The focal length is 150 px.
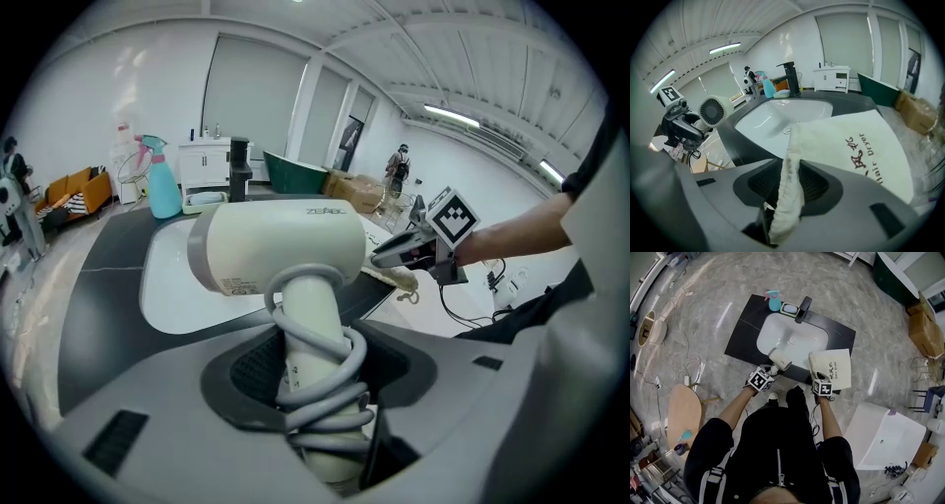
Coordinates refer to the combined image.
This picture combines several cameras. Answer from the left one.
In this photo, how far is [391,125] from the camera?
2.981m

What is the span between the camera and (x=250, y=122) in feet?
6.097

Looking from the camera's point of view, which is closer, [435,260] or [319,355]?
[319,355]

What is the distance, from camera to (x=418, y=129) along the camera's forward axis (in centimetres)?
289.9

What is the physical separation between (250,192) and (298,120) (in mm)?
1547

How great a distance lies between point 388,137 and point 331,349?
4.843 meters

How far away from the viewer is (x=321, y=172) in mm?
2450

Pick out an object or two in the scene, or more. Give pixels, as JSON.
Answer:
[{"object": "grey cord", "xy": [325, 390]}, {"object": "hair dryer", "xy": [280, 252]}]

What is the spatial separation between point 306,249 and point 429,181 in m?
4.660

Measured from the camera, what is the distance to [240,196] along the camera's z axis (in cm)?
37.3

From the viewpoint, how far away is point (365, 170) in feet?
11.940

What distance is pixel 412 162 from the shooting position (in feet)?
10.942

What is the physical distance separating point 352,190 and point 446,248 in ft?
8.176

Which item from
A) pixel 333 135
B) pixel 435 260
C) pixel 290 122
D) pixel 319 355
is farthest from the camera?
pixel 333 135

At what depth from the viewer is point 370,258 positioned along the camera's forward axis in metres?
0.283

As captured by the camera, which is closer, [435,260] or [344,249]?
[344,249]

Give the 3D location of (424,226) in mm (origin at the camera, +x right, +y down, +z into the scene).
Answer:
(194, -45, 226)

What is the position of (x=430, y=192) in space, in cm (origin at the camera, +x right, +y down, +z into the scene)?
(303.9, -154.6, 317.4)
